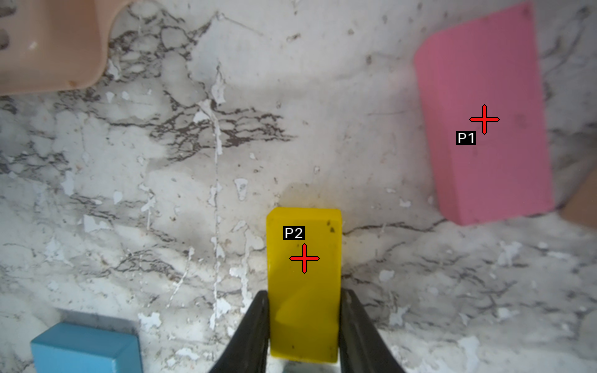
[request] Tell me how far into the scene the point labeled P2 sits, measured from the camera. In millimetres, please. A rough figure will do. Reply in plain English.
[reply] Estimated at 81 mm.
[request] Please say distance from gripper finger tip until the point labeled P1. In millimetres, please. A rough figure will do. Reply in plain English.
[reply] I estimate 96 mm.
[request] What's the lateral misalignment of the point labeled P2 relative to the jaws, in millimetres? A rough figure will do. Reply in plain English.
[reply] 1 mm to the right or so.
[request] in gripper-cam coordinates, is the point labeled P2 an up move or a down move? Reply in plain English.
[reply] Up, in the camera frame.
